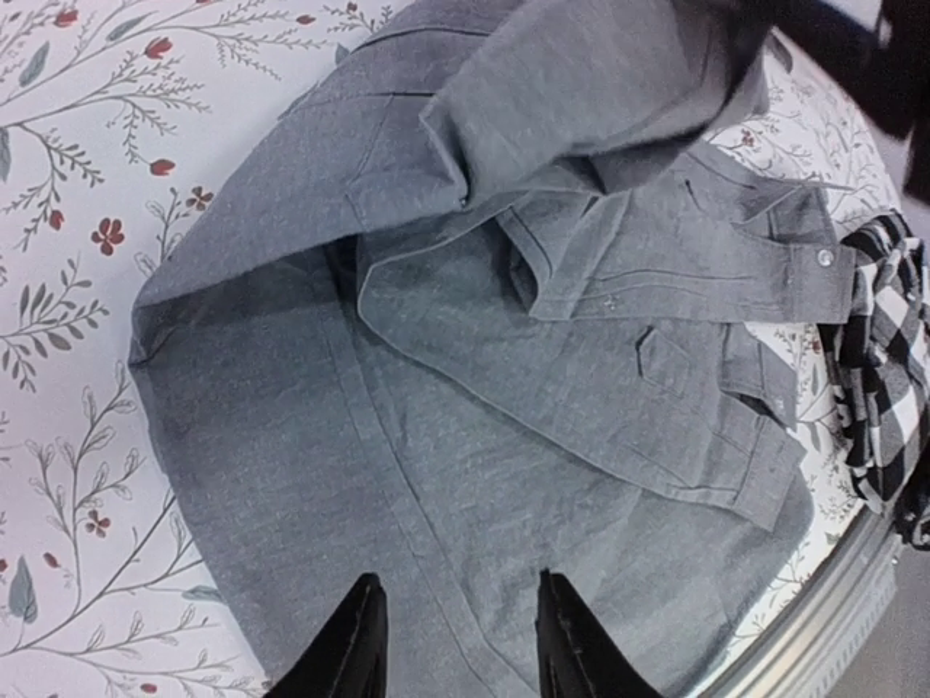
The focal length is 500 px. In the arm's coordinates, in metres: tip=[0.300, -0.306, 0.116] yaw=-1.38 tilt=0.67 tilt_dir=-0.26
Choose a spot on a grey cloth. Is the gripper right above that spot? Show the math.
Grey cloth: pixel (475, 418)
Spot straight below the gripper: (377, 504)
Offset right in the image ≈ 0.044 m
Offset up in the image ≈ 0.036 m
Image right, in the arm's axes = (cos(yaw), sin(yaw)) = (cos(-1.38), sin(-1.38)) = (0.190, -0.982)
Image up, in the arm's axes = (-sin(yaw), cos(yaw)) = (0.982, 0.190)
Move = offset right · image right + offset up · image up = 0.044 · (0.190, -0.982) + 0.036 · (0.982, 0.190) = (0.044, -0.036) m
Target = tip + move = (0.300, -0.306) + (0.044, -0.036) = (0.344, -0.342) m
Length of the move = √(0.044² + (-0.036)²) = 0.057 m
Lined up (within 0.02 m)? 0.057 ≥ 0.02, so no
